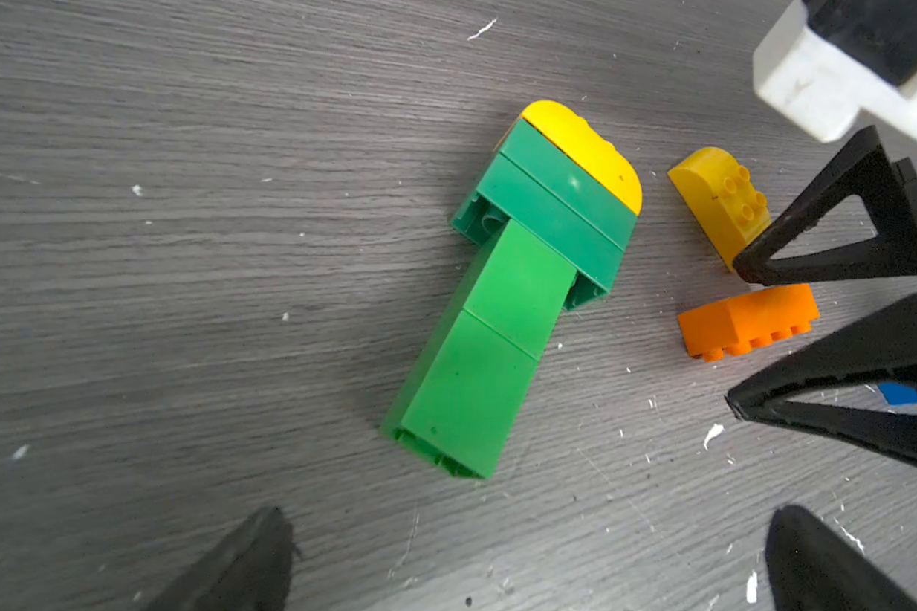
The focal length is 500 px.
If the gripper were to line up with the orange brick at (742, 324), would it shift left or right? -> right
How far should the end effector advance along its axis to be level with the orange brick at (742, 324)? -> 4.8 inches
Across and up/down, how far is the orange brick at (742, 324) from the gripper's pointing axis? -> right: 3.9 inches, down: 1.5 inches
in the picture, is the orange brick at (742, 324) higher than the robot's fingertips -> yes
